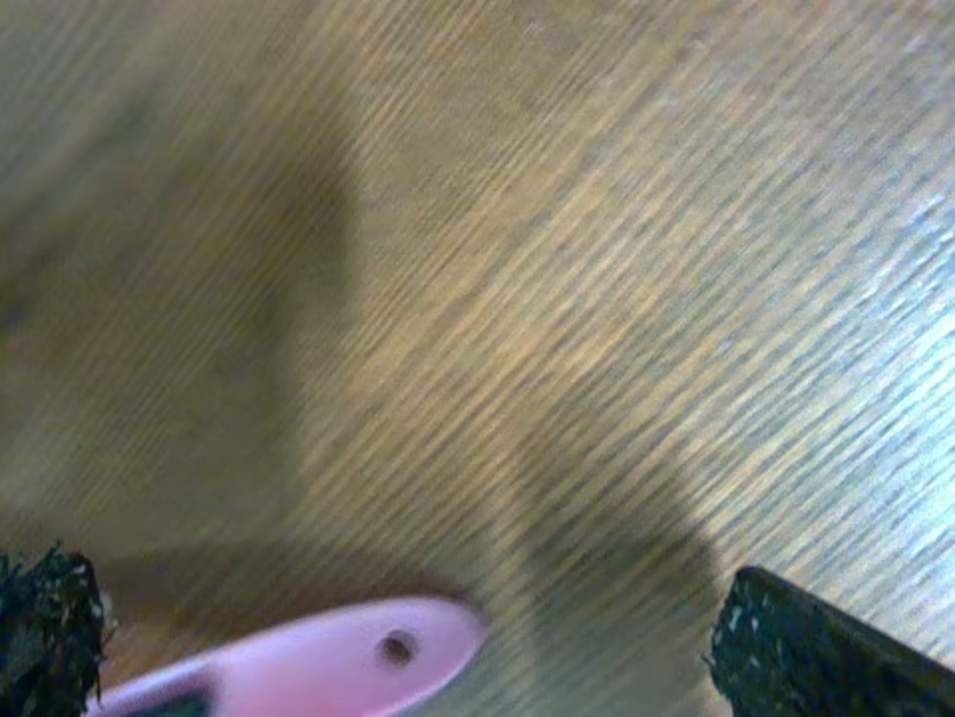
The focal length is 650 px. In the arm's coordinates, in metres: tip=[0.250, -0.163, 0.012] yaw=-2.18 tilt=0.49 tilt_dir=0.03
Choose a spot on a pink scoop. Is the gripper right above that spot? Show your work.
Pink scoop: pixel (359, 660)
Where the gripper would land: (456, 547)
Error right in the picture ~ -0.018 m
Error up in the picture ~ -0.023 m
Picture right, in the arm's axes = (cos(yaw), sin(yaw)) = (cos(-2.18), sin(-2.18)) = (-0.572, -0.820)
Picture up, in the arm's axes = (-sin(yaw), cos(yaw)) = (0.820, -0.572)
Move = error right * picture right + error up * picture up = -0.018 * (-0.572, -0.820) + (-0.023) * (0.820, -0.572) = (-0.009, 0.028) m
New position = tip + move = (0.250, -0.163) + (-0.009, 0.028) = (0.241, -0.135) m
Distance to move = sqrt((-0.009)**2 + 0.028**2) = 0.029 m
Lined up (within 0.02 m)? 0.029 >= 0.02, so no
